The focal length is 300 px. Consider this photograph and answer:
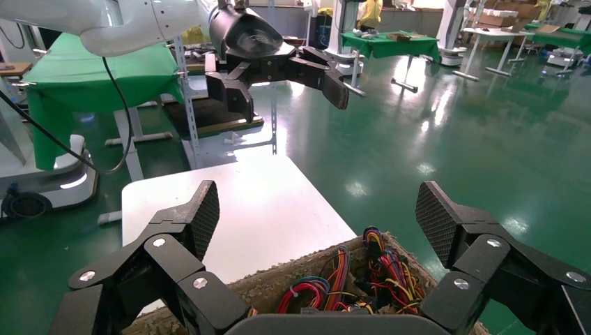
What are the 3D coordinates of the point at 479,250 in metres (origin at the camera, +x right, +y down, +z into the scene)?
(0.056, 0.024, 0.092)

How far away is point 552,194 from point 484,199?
1.712 ft

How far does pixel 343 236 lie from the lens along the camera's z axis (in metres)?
0.808

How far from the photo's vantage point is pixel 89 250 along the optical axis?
1538 millimetres

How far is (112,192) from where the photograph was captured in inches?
75.63

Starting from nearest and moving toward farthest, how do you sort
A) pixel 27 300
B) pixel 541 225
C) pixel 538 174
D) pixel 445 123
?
1. pixel 27 300
2. pixel 541 225
3. pixel 538 174
4. pixel 445 123

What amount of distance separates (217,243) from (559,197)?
2.395 metres

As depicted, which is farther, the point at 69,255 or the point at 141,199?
the point at 69,255

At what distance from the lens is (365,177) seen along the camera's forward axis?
222.0 centimetres

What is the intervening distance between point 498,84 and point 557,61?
6.170ft

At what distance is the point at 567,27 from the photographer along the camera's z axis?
4.983 metres

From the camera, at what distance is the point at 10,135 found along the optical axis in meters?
1.490

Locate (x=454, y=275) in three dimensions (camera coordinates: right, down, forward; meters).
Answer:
(0.042, 0.028, 0.081)

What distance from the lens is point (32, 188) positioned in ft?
5.242

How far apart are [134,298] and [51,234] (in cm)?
201.0

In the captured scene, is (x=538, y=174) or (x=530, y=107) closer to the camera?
(x=538, y=174)

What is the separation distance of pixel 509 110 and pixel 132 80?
12.032ft

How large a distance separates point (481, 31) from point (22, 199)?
566.7 centimetres

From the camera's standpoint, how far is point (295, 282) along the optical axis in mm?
409

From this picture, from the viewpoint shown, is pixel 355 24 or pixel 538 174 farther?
pixel 355 24

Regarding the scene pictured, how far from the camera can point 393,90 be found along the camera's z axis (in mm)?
3758

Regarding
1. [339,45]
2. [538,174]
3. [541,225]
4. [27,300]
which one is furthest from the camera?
[339,45]

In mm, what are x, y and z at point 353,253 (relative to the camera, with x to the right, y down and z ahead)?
(81, 119, 436)
